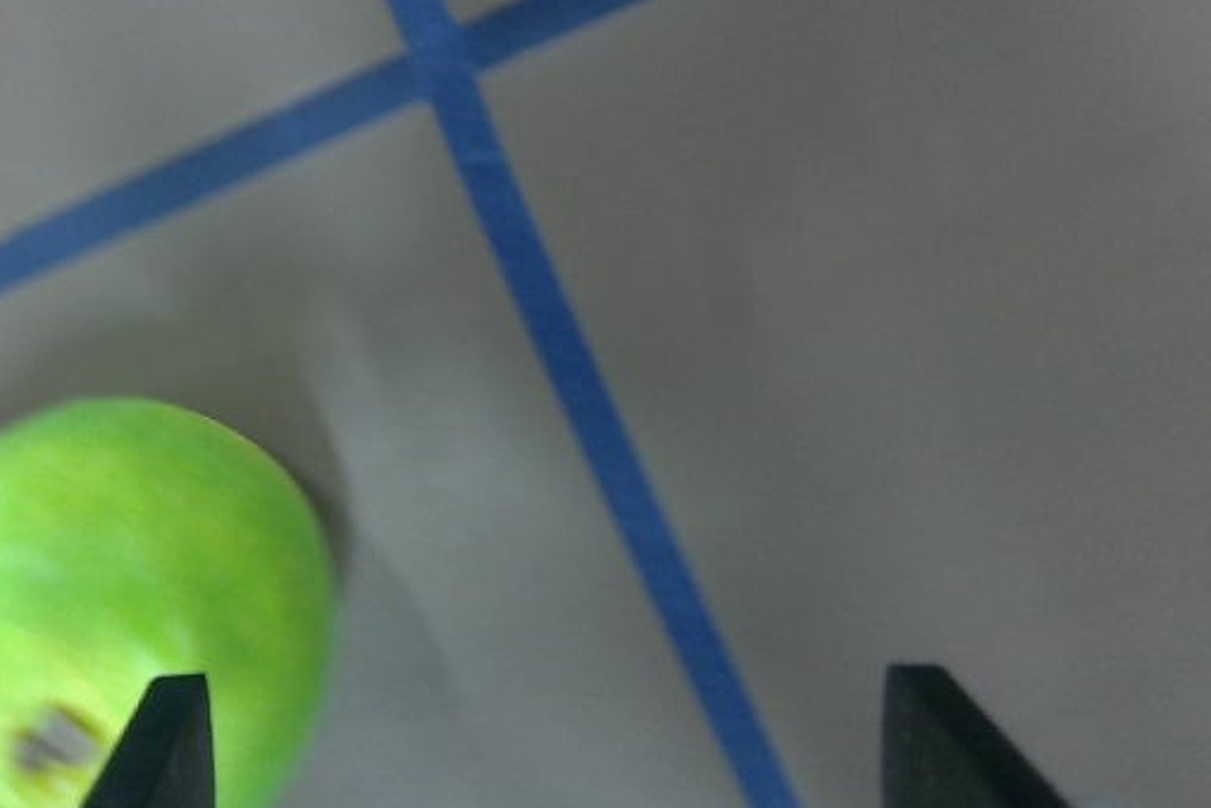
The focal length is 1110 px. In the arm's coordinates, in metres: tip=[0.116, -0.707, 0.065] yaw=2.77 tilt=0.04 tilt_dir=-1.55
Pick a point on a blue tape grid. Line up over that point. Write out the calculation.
Blue tape grid: at (444, 56)
Spot straight below the gripper: (523, 554)
Error right in the picture: about -0.015 m
Error up in the picture: about 0.101 m
Picture right, in the arm's axes = (cos(yaw), sin(yaw)) = (cos(2.77), sin(2.77)) = (-0.932, 0.363)
Picture up, in the arm's axes = (-sin(yaw), cos(yaw)) = (-0.363, -0.932)
Move = error right * picture right + error up * picture up = -0.015 * (-0.932, 0.363) + 0.101 * (-0.363, -0.932) = (-0.023, -0.100) m
Target = tip + move = (0.116, -0.707) + (-0.023, -0.100) = (0.093, -0.807) m
Length of the move = sqrt((-0.023)^2 + (-0.100)^2) = 0.103 m
Lined up before moving (within 0.02 m)? 0.103 >= 0.02, so no
